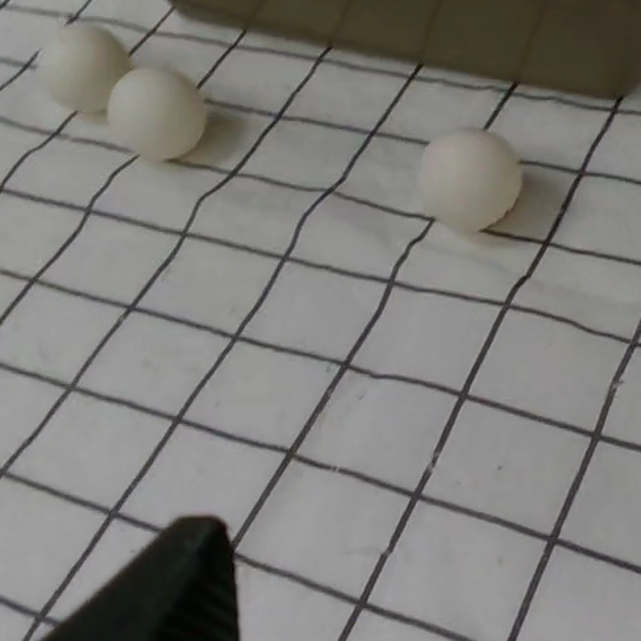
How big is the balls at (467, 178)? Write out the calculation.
Physical span ~ 3.9 cm
Edge pixels: (423, 153), (515, 205)
Span in pixels = sqrt((515 - 423)**2 + (205 - 153)**2) = 106 px
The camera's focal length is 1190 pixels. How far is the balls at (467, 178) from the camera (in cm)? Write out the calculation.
Depth = focal length * physical span / span in pixels = 1190 * 3.9 / 106 = 43.8 cm
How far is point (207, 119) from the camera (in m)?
0.535
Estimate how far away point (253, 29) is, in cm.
57.3
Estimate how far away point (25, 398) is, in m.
0.440
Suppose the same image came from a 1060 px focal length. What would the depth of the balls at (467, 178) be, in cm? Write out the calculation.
Depth = focal length * physical span / span in pixels = 1060 * 3.9 / 106 = 39.0 cm
